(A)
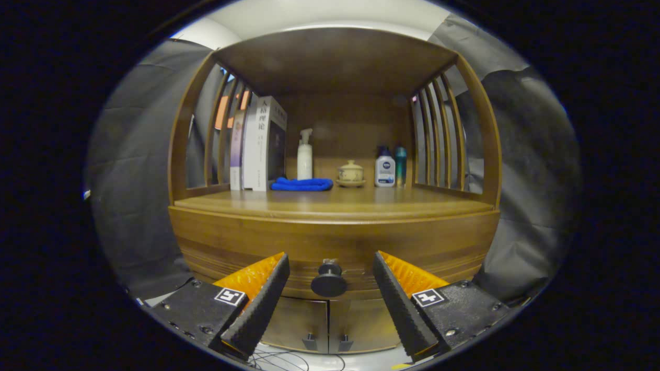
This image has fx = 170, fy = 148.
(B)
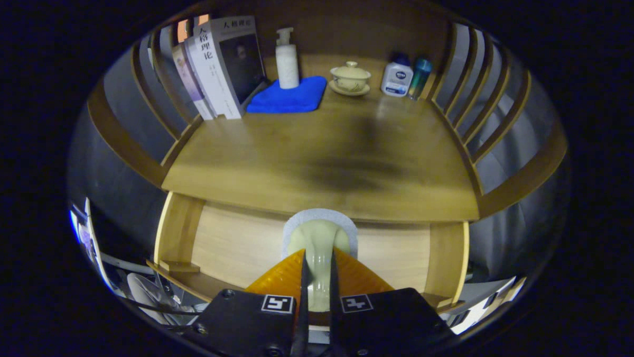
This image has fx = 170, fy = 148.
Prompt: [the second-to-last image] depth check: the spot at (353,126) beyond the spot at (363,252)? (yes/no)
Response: yes

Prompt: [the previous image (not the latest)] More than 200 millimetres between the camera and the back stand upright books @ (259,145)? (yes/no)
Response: yes

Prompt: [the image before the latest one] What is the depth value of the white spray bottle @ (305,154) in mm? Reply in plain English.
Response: The camera is separated from the white spray bottle @ (305,154) by 488 millimetres.

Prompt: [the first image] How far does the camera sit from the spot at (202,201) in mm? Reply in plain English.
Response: Along the camera's viewing axis, the spot at (202,201) is 233 millimetres out.

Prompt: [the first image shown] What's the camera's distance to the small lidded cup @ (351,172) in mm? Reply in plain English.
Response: The small lidded cup @ (351,172) lies at roughly 454 millimetres from the camera.

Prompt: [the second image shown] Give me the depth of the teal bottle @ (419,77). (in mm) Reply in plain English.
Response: The estimated depth of the teal bottle @ (419,77) from the camera is 277 millimetres.

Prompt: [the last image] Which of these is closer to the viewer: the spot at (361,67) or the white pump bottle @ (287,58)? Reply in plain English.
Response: Of the spot at (361,67) and the white pump bottle @ (287,58), the lower depth value goes to the white pump bottle @ (287,58).

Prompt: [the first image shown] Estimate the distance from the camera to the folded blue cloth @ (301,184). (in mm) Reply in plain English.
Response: From the lens, the folded blue cloth @ (301,184) is about 390 millimetres away.

